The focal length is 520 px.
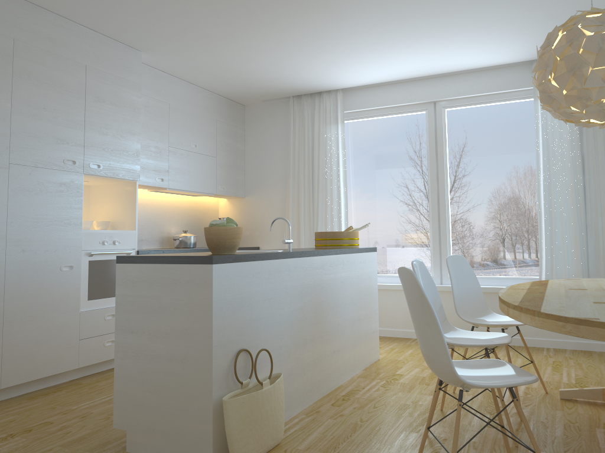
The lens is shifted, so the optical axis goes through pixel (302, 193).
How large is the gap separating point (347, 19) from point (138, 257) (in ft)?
8.09

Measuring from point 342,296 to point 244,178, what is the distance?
2957 mm

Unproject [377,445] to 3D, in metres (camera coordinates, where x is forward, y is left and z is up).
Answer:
(2.58, -0.37, -1.25)

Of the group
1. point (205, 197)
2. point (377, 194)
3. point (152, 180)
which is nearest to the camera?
point (152, 180)

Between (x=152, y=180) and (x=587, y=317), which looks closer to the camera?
(x=587, y=317)

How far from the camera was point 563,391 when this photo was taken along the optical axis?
10.8 ft

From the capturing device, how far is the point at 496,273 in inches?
203

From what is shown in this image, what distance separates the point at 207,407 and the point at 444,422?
1.36 meters

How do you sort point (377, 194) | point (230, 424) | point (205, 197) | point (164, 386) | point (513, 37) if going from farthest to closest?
1. point (205, 197)
2. point (377, 194)
3. point (513, 37)
4. point (164, 386)
5. point (230, 424)

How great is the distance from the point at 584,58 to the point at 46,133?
11.2 ft

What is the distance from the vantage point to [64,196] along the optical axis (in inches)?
151

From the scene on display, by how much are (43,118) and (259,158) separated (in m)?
2.96

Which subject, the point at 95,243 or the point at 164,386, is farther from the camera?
the point at 95,243

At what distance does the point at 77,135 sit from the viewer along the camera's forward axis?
13.0 ft

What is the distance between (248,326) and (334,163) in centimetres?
340

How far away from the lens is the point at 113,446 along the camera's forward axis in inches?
103

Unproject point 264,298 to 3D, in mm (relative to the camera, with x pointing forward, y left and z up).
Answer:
(2806, 201, -565)

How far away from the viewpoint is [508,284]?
506cm

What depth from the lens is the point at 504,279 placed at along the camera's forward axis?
5088mm

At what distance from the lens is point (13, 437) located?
2.76 meters

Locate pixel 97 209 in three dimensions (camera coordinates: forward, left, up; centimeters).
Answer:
(470, 185, -14)

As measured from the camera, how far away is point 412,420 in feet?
9.60

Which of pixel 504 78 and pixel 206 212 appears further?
pixel 206 212
